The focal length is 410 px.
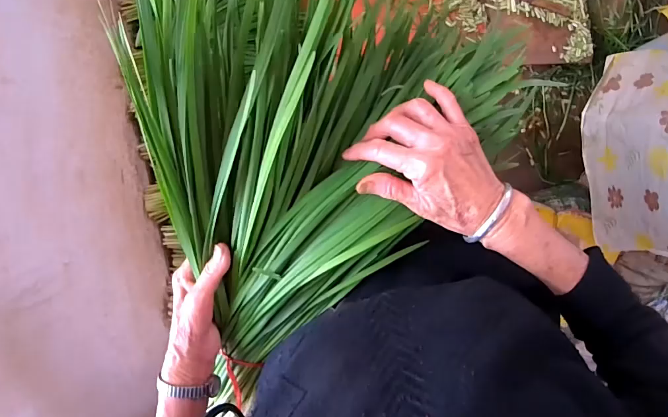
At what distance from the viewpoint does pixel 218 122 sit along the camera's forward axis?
331mm

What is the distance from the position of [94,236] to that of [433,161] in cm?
94.1

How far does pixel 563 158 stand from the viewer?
122.1 cm

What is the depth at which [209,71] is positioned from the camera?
316 mm

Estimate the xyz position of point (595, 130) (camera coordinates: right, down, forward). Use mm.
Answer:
(622, -177, 797)

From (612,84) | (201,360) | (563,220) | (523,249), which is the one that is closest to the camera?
(523,249)

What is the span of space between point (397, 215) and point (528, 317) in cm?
14.7

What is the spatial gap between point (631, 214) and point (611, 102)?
0.881 ft

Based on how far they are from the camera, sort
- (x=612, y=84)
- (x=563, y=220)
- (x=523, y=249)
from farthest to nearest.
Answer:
(x=563, y=220), (x=612, y=84), (x=523, y=249)

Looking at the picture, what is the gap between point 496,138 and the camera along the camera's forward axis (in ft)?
1.228

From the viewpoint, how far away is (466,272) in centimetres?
36.9

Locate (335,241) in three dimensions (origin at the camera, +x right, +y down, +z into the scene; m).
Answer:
(0.001, 0.029, 0.354)

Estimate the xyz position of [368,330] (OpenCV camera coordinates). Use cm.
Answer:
(2.6, 8.7, 27.9)

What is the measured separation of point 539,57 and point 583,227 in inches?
19.86

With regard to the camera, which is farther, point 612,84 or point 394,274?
point 612,84

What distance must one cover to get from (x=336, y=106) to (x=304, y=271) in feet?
0.494

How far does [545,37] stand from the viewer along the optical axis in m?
1.002

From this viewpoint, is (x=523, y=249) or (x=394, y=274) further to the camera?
(x=394, y=274)

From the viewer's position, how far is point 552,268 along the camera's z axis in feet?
1.022

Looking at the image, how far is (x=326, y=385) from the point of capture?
238 millimetres

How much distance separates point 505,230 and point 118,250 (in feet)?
3.329

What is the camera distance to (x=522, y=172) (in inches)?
48.64
